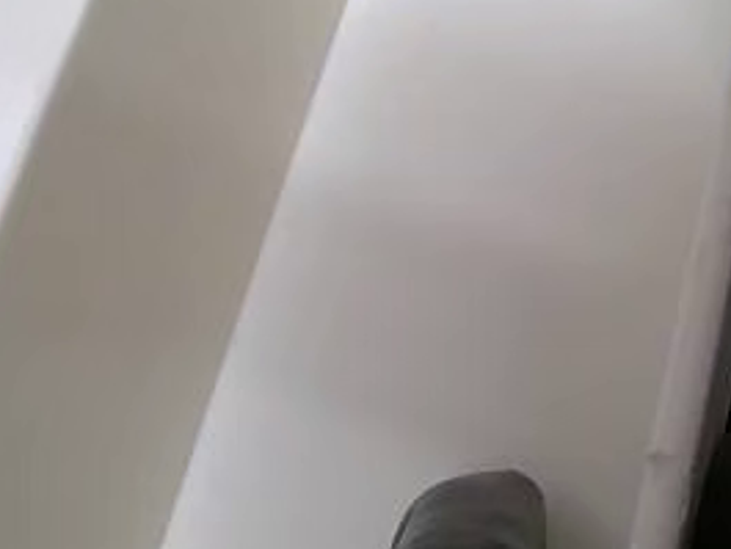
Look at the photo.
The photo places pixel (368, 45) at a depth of 146 millimeters.
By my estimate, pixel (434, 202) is 134 millimeters from the camera.
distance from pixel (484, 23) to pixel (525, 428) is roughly 53 millimeters
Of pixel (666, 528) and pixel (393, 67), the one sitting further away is pixel (393, 67).
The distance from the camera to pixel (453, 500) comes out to 80 millimeters.
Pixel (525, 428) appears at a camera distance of 113 millimeters.
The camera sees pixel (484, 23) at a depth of 141 millimeters.
